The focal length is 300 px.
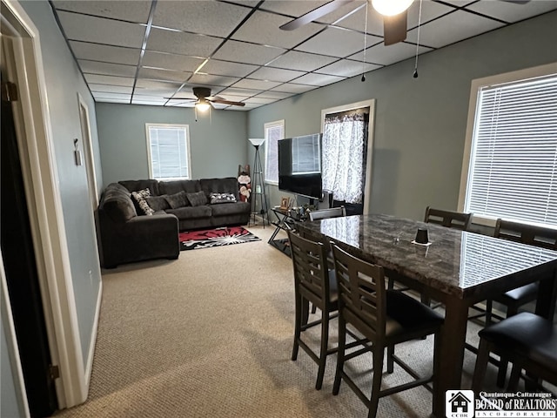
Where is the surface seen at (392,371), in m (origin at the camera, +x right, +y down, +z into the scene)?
(0.77, 1.09, 2.01)

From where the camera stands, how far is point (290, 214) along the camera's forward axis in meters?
4.59

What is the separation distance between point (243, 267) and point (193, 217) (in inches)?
87.6

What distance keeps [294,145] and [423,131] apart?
1915 mm

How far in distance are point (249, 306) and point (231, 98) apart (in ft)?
13.6

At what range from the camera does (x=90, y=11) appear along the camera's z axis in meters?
2.14

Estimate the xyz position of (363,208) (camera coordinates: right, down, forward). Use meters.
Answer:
(1.12, -0.01, 3.94)

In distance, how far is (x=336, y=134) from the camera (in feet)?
14.0

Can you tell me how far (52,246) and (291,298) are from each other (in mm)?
2120

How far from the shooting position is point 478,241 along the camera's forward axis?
1.96 m

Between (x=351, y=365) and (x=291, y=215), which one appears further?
(x=291, y=215)

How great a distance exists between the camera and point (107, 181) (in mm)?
6047

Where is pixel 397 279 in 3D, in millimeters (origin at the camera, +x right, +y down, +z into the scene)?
(654, 386, 1641)

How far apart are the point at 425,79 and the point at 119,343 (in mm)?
3710

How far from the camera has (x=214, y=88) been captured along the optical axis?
4.69 metres

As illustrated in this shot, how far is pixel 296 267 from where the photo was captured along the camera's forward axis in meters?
2.04

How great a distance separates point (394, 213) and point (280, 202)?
2740mm

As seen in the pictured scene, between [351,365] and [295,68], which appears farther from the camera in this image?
[295,68]

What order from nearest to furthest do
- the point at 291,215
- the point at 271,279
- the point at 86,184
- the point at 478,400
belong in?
the point at 478,400
the point at 86,184
the point at 271,279
the point at 291,215

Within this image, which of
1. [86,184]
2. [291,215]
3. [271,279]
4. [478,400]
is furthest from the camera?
[291,215]

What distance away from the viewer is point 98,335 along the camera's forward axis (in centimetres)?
243

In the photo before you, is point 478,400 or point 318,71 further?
point 318,71

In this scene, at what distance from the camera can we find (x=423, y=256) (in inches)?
64.7
